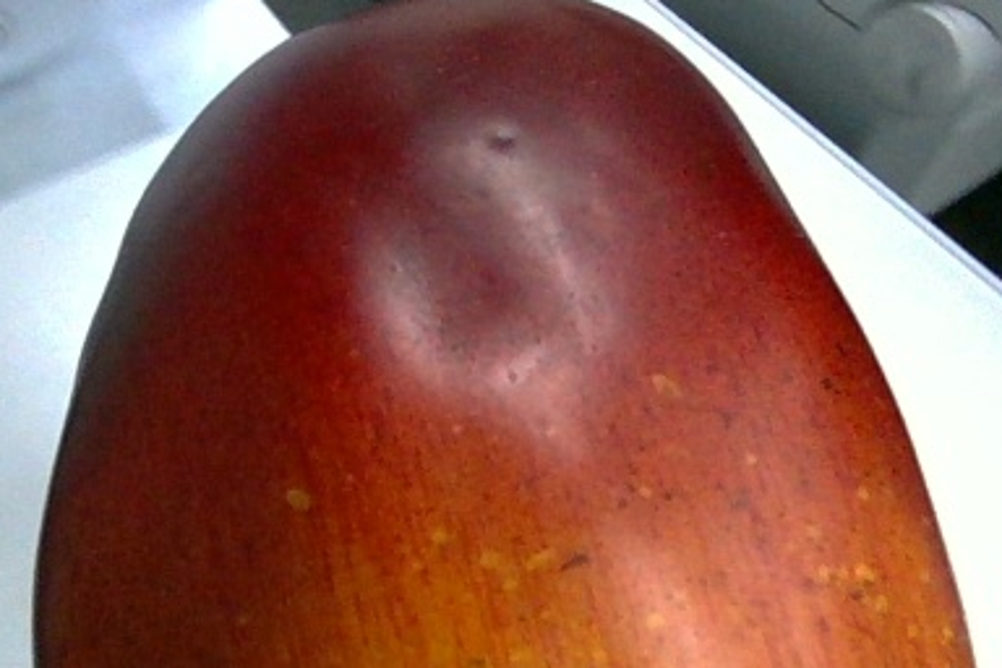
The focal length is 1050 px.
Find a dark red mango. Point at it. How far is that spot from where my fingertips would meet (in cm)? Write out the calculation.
Where the fingertips would meet: pixel (488, 613), depth: about 10.0 cm
Dark red mango: pixel (517, 541), depth: about 6.0 cm
Ahead = object depth - fingertip depth = 6.0 - 10.0 = -4.0 cm
Right of the fingertips: about -0.2 cm
Down from the fingertips: about -1.3 cm
Distance = sqrt(ahead^2 + right^2 + down^2) = sqrt((-4.0)^2 + (-0.2)^2 + (-1.3)^2) = 4.2 cm
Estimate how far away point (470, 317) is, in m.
0.064
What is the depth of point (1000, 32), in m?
0.251
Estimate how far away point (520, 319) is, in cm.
6.4
